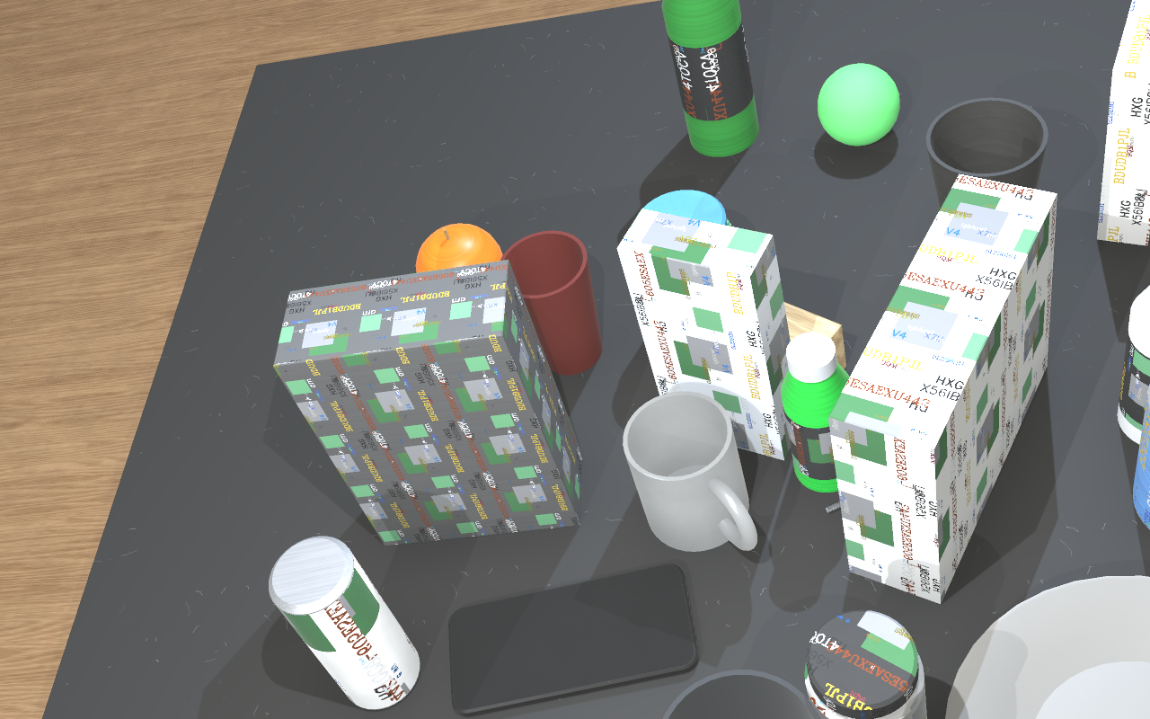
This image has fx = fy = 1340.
The segment joining the bottle at (x=812, y=407) and the box at (x=712, y=318) has a length of 8.3 cm.
The mug at (x=684, y=449) lies at roughly 91.7 cm from the camera.
The camera's distance to the can at (x=344, y=622) comes out to 78.8 cm.
By my estimate, the bottle at (x=812, y=407) is 83.1 cm from the camera.
Between the box at (x=712, y=318) and point (x=212, y=246), the nearer to the camera turns out to be the box at (x=712, y=318).
Between the mug at (x=684, y=449) and the can at (x=344, y=622), the distance is 26.4 cm.
The range from the camera to point (x=544, y=602) is 88.3 cm.
